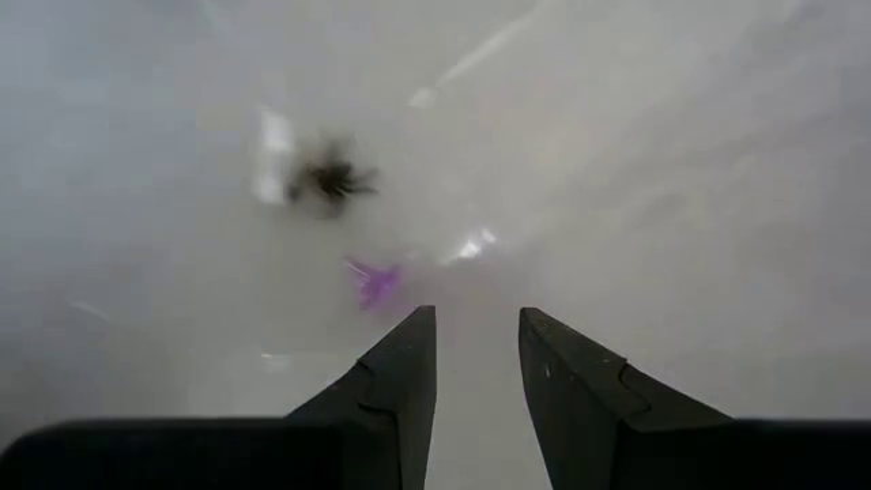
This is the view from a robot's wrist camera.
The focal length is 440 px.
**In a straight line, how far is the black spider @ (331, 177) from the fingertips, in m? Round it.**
around 0.10 meters

